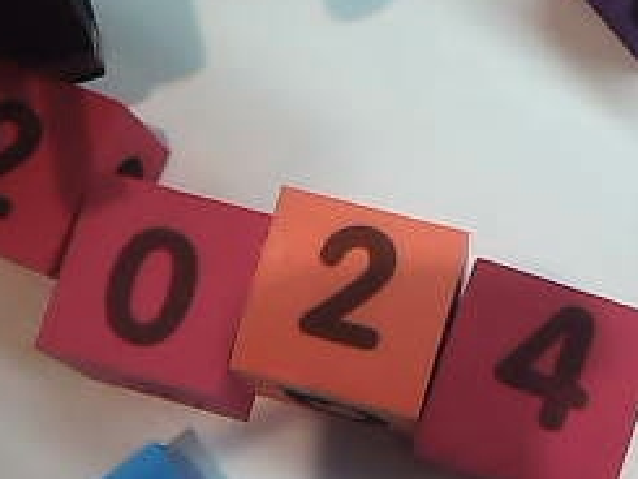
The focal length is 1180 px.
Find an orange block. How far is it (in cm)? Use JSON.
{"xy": [352, 287], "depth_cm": 30.1}
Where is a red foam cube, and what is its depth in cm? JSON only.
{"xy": [545, 370], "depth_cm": 29.2}
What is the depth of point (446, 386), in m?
0.29
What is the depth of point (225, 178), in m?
0.37
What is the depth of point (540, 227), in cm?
35.4
